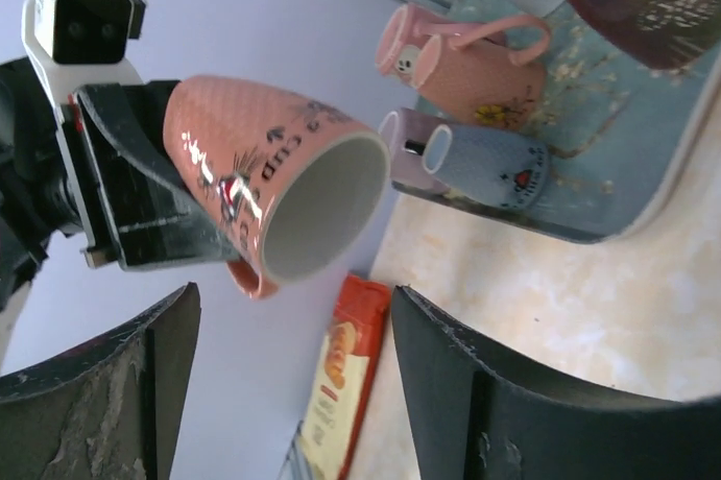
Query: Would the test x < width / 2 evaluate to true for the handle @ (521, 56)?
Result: No.
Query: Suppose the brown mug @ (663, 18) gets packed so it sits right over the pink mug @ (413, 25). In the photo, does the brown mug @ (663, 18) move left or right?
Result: Left.
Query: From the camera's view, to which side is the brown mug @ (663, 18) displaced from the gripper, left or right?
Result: Right.
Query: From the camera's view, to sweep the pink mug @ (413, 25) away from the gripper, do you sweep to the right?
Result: Yes.
